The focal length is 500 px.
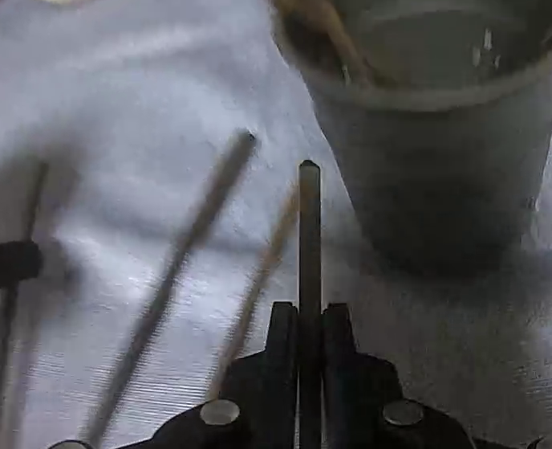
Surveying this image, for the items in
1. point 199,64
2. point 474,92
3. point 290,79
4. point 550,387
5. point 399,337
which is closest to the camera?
point 474,92

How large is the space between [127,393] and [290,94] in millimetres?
160

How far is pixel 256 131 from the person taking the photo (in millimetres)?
236

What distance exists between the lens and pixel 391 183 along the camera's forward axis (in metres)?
0.128

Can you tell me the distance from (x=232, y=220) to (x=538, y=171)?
0.129m

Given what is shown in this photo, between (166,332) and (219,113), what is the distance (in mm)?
116

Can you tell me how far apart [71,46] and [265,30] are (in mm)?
172

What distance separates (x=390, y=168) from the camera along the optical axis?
12.2 centimetres

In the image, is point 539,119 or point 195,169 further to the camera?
point 195,169

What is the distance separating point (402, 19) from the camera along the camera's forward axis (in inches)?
5.59

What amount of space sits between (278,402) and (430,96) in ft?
0.216

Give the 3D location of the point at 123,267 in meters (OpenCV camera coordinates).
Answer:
(-0.071, 0.020, 0.221)

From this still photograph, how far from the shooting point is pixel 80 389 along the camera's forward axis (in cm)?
19.8

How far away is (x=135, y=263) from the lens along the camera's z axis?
22.0 cm

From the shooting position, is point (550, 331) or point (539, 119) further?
point (550, 331)

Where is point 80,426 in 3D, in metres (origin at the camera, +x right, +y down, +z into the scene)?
(-0.085, 0.088, 0.189)

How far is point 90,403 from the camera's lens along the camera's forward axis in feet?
0.633

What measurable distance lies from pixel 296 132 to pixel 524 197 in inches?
4.67

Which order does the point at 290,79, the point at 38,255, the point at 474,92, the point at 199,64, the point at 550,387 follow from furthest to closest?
the point at 199,64
the point at 290,79
the point at 38,255
the point at 550,387
the point at 474,92

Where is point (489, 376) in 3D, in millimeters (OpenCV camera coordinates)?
(71, 52, 150)

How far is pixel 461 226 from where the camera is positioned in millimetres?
140

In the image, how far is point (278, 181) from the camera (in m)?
0.217

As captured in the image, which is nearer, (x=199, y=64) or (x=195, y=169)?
(x=195, y=169)
